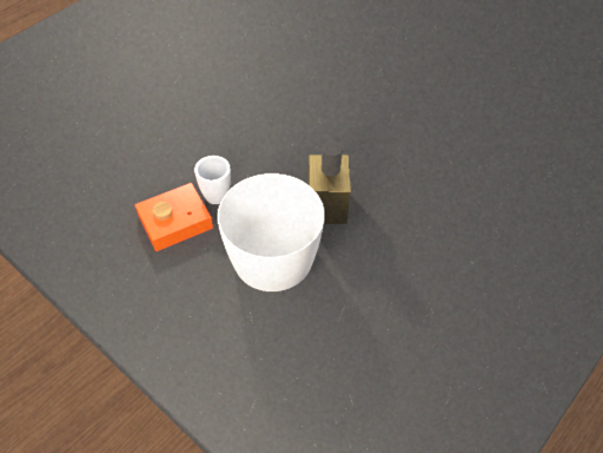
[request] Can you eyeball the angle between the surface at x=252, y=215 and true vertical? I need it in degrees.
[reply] 9
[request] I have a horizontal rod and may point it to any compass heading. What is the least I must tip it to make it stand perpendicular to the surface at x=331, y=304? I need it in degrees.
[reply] 90
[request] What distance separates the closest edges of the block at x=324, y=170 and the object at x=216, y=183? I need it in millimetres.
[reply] 119
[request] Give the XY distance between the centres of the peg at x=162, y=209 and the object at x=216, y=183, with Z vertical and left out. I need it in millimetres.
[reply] 91
